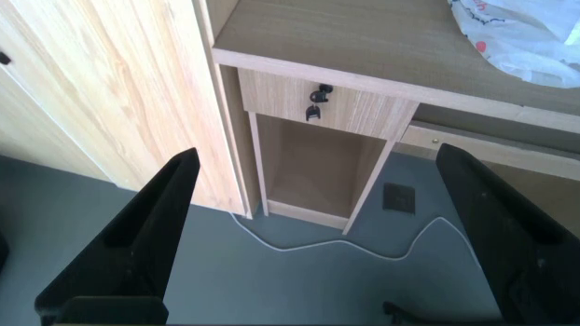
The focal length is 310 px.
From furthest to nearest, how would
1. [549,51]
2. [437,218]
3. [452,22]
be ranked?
[437,218]
[452,22]
[549,51]

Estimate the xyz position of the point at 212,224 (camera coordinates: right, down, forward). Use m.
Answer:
(-0.267, 0.216, 1.056)

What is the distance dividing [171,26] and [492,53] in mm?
456

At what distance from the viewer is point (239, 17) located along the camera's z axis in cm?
49.6

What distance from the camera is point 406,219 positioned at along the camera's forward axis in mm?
1077

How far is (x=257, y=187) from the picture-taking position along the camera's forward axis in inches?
37.33

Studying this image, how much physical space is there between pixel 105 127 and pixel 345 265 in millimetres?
786

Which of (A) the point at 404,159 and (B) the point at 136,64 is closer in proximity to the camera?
(B) the point at 136,64

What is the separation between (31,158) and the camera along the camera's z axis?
3.300 ft

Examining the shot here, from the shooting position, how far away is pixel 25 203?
1091 mm

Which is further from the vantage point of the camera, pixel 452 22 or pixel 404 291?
pixel 404 291

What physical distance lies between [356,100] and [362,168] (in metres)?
0.403

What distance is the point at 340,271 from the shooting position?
3.210ft

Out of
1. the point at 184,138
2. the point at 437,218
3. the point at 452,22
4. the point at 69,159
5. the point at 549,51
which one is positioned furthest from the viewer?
the point at 437,218

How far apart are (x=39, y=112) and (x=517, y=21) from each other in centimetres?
94.7

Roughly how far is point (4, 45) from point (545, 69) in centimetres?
87.0

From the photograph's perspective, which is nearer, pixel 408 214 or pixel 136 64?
pixel 136 64

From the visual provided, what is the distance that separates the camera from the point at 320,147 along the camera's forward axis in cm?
106.0

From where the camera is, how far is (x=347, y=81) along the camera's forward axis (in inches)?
17.51

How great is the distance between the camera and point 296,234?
3.417 feet

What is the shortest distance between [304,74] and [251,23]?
0.128 meters

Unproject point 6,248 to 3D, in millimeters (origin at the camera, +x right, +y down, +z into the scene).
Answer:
(-931, 279, 994)

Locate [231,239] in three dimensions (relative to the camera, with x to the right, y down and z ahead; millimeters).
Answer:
(-194, 261, 1028)
